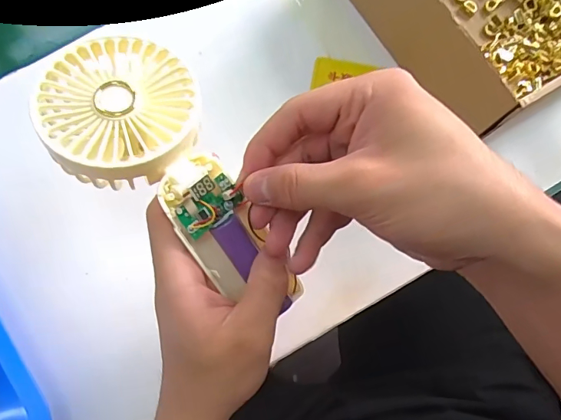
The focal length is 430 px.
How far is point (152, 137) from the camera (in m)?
0.22
